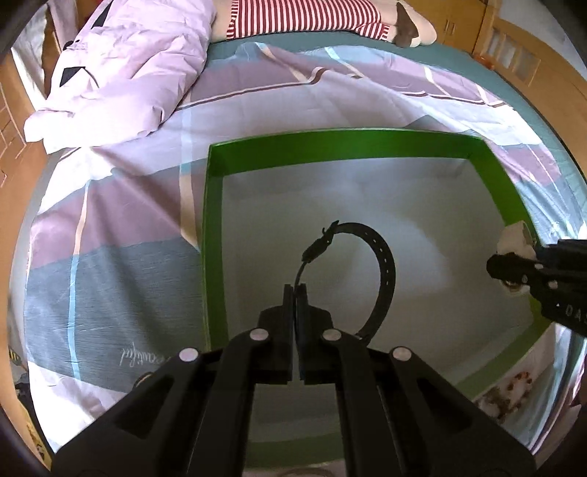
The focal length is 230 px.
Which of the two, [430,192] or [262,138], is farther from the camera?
[430,192]

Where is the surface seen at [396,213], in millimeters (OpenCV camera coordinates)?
(101, -20, 205)

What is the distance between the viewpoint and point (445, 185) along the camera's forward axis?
8.75 inches

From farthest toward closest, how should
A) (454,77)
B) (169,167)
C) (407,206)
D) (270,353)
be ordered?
1. (454,77)
2. (169,167)
3. (407,206)
4. (270,353)

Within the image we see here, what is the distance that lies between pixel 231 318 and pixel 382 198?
0.581 feet

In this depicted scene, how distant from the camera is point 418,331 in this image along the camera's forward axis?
6.10 inches

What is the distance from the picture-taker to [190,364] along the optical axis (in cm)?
6.1

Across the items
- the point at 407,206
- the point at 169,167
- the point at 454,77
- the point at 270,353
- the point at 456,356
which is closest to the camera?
the point at 270,353

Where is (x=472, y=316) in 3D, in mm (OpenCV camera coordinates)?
(173, 80, 155)

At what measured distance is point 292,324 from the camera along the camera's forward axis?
3.47 inches

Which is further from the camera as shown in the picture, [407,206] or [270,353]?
[407,206]

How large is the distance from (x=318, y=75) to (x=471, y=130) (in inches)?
10.46

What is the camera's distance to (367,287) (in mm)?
174

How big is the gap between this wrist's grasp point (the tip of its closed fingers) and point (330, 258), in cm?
6.5

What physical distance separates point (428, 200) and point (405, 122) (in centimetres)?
13.5

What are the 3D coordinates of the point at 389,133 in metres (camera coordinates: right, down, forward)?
(0.079, -0.082, 0.161)

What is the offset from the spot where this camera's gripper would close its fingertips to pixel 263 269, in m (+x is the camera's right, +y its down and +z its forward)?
(-0.025, -0.006, 0.051)

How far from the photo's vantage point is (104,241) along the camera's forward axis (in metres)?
0.191

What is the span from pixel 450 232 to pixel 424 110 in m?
0.192

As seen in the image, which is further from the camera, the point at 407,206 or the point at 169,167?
the point at 169,167

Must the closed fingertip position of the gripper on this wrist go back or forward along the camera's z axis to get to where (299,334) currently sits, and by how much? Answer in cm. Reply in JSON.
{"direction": "back", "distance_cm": 4.9}

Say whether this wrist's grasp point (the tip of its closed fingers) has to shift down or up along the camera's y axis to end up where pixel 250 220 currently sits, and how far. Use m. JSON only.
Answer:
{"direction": "up", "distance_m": 0.046}

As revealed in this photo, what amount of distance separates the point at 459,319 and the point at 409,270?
7.3cm

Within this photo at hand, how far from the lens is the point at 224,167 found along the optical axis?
0.549 feet

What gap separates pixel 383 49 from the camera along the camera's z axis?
1.507ft

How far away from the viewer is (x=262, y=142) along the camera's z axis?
0.153 meters

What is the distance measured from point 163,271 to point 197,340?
7.1cm
